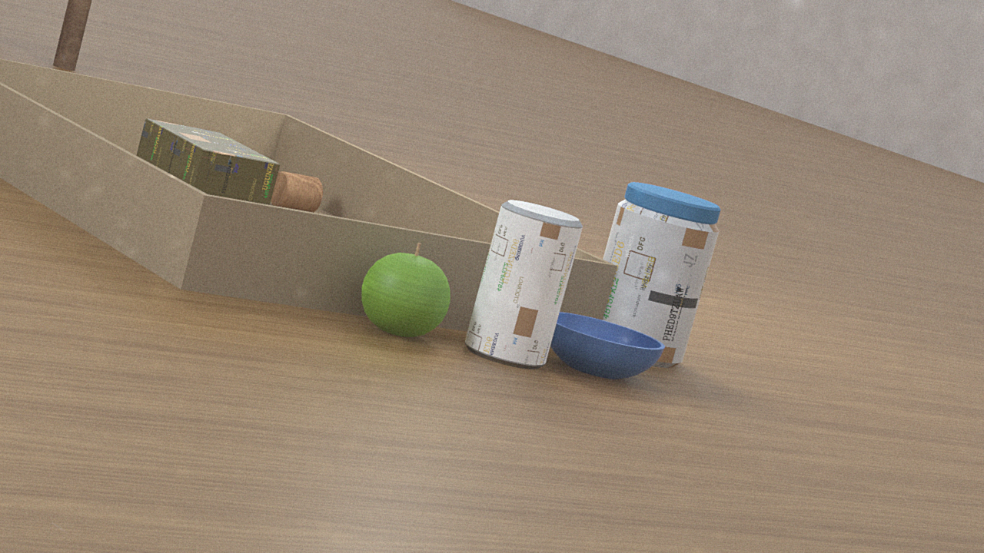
Question: What's farther from the viewpoint: the can @ (523, 285) or the cylinder @ (297, 192)? Format: JSON
Answer: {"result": "cylinder"}

Question: Is the point at (972, 97) less than 1100cm out from the lens? Format: JSON
Answer: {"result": true}

Question: The jar @ (659, 264) is how far from the camera, in centimetres? Format: JSON
Answer: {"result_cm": 223}

Question: Which one is more distant from the lens: the point at (739, 21) or the bowl @ (603, 347)? Format: JSON
Answer: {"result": "point at (739, 21)"}

